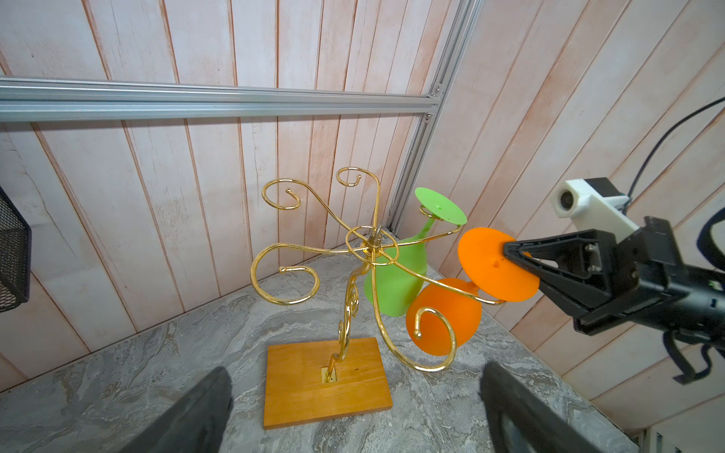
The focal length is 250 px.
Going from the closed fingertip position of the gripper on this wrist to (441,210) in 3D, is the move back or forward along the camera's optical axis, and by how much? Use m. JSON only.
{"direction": "forward", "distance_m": 0.224}

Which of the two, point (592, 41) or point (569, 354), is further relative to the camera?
point (569, 354)

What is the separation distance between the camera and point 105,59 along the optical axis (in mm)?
283

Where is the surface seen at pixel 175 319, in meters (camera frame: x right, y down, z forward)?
(-0.360, 0.160, 0.511)

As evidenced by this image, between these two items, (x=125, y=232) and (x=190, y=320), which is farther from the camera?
(x=190, y=320)

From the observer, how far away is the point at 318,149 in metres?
0.540

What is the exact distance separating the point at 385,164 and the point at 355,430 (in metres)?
0.576

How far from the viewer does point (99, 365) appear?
1.343ft

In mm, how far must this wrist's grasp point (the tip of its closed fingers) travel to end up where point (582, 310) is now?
236

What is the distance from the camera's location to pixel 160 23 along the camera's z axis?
29.6 cm

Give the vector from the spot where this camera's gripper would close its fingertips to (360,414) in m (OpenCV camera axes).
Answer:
(0.011, 0.238, 0.340)

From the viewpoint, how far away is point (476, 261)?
0.241 m

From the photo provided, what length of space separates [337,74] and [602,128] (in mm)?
505

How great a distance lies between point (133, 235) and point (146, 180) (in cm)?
8.8

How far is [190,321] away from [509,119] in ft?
2.573

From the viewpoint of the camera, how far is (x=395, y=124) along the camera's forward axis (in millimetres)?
653

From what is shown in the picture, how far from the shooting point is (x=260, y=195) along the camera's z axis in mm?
506

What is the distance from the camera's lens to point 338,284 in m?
0.632

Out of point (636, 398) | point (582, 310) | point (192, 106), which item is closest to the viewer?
point (582, 310)

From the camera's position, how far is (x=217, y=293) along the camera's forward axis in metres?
0.557

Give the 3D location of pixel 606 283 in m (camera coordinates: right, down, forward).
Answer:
(0.204, 0.037, 0.205)

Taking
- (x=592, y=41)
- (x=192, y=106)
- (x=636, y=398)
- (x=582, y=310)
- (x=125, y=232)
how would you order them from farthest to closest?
(x=636, y=398)
(x=592, y=41)
(x=125, y=232)
(x=192, y=106)
(x=582, y=310)

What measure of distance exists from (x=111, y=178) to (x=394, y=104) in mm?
500

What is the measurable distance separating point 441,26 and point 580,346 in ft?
2.466

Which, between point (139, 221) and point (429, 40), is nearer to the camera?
point (139, 221)

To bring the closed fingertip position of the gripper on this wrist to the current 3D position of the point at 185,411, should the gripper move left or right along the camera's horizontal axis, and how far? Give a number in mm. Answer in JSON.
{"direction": "left", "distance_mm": 48}

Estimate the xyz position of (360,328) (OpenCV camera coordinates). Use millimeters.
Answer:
(12, 195, 555)
